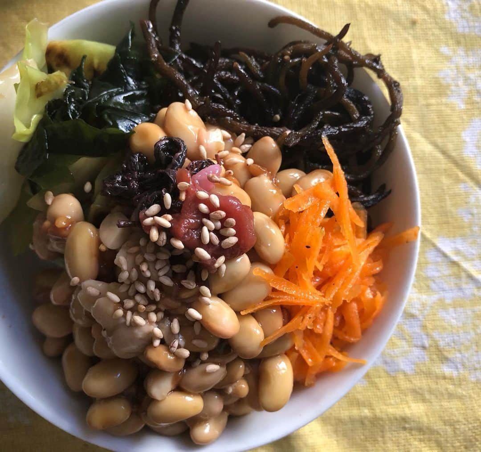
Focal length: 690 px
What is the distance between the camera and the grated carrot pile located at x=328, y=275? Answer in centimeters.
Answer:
Approximately 17.4 cm
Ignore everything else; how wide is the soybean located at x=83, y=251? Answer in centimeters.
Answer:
Approximately 0.8 cm
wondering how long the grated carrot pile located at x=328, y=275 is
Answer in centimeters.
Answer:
Approximately 6.0 cm
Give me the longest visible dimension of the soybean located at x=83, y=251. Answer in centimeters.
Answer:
Approximately 1.4 cm
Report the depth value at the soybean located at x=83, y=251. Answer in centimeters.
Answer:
Approximately 15.9 cm
